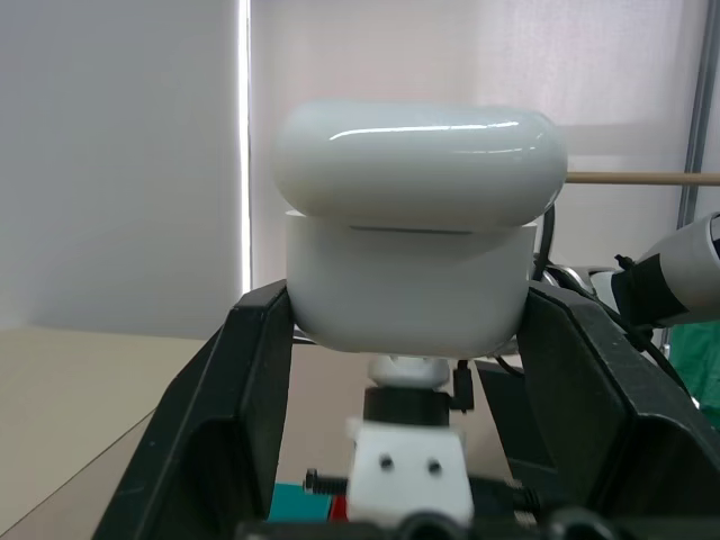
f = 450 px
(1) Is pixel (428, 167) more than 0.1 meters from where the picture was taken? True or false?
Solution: False
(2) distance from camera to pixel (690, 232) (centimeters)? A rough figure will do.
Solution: About 29 centimeters
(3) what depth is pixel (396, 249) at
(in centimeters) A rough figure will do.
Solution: About 9 centimeters
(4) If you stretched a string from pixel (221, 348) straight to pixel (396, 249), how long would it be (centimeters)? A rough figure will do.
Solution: About 4 centimeters
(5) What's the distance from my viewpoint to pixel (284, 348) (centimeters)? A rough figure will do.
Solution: About 9 centimeters
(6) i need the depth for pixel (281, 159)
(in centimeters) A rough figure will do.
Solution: About 7 centimeters
